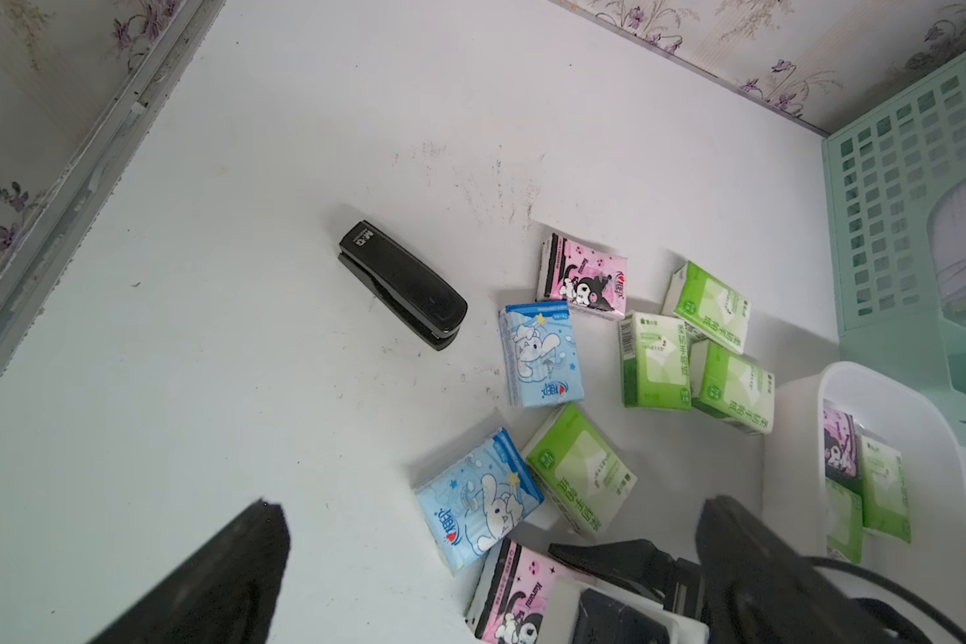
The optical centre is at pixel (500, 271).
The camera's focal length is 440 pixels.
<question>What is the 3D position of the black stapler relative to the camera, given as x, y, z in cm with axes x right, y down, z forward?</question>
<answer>(-6.6, 0.7, 30.6)</answer>
